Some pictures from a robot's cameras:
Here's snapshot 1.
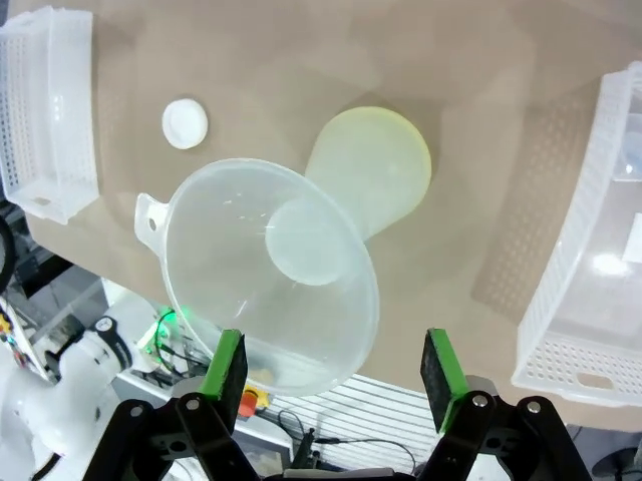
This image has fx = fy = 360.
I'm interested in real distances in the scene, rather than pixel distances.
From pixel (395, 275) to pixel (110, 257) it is 43.3 centimeters.
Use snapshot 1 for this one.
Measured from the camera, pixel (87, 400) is 52.2 centimeters away.
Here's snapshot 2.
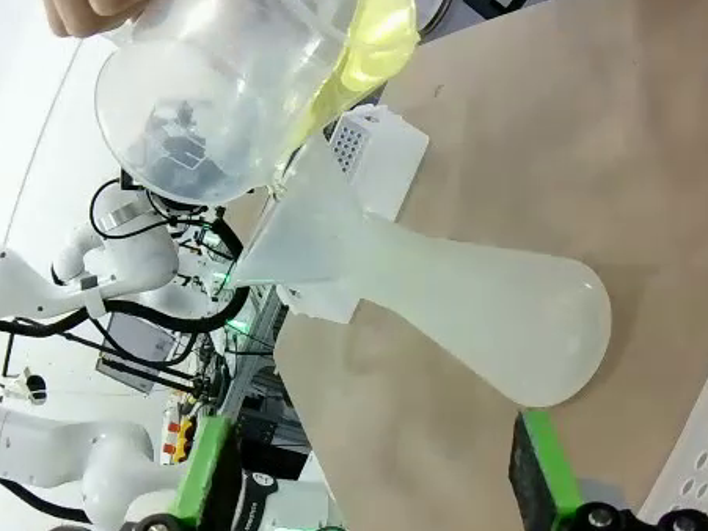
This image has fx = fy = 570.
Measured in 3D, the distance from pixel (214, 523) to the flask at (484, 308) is 23.3 centimeters.
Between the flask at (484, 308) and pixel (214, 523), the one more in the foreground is pixel (214, 523).
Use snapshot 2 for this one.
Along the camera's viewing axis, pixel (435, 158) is 68.3 centimeters out.
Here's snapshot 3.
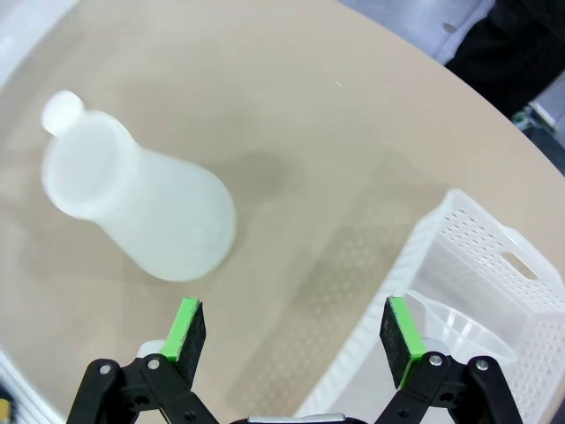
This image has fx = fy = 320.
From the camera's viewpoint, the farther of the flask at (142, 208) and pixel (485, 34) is pixel (485, 34).
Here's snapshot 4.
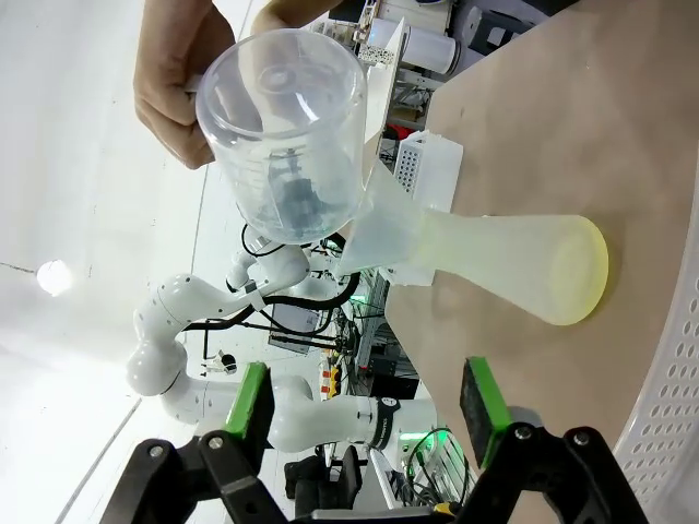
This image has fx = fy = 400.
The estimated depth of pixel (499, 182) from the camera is 52.6 centimeters.
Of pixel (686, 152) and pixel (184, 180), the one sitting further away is pixel (184, 180).
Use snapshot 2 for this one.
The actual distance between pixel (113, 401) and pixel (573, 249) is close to 325.3 centimeters.
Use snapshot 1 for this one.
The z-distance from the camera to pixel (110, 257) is 50.5 centimeters.
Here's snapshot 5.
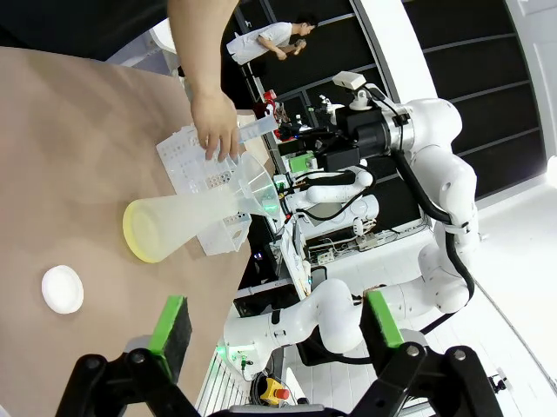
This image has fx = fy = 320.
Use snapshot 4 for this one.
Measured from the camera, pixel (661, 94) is 23.8 centimeters away.
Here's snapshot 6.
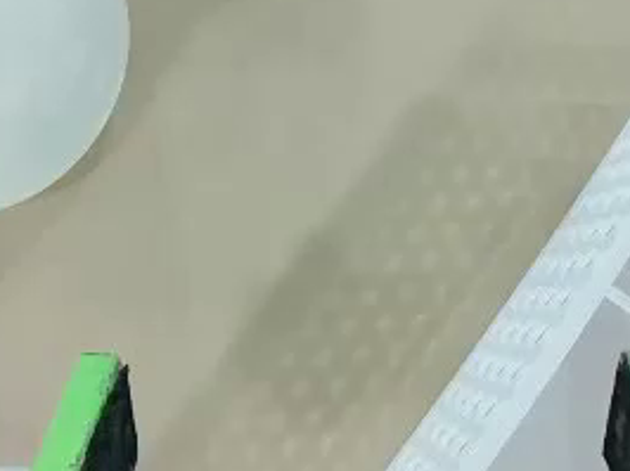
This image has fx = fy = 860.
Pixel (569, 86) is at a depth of 27.8 centimeters.
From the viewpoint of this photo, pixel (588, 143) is 27.8 centimeters away.
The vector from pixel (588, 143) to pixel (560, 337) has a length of 10.2 centimeters.
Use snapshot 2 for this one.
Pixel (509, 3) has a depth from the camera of 209.0 centimeters.
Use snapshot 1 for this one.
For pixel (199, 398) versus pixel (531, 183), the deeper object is pixel (531, 183).
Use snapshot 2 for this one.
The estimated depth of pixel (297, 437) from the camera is 209.9 centimeters.
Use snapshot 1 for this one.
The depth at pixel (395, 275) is 36.1 centimeters.
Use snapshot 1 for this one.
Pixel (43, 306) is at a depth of 261.2 centimeters.
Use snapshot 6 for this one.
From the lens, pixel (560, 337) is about 20.0 centimeters away.
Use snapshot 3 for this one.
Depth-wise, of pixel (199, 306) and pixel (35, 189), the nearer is pixel (199, 306).
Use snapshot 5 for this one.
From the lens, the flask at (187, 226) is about 43.4 centimeters away.
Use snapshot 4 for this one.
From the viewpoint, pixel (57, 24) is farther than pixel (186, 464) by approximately 299.3 centimeters.
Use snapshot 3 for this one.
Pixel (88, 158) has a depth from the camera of 12.0 centimeters.
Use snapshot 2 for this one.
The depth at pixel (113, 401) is 311.4 centimeters.
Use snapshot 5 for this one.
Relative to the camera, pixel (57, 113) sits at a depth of 34.4 centimeters.
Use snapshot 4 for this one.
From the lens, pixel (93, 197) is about 379.9 centimeters away.
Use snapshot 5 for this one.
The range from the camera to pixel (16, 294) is 22.2 centimeters.
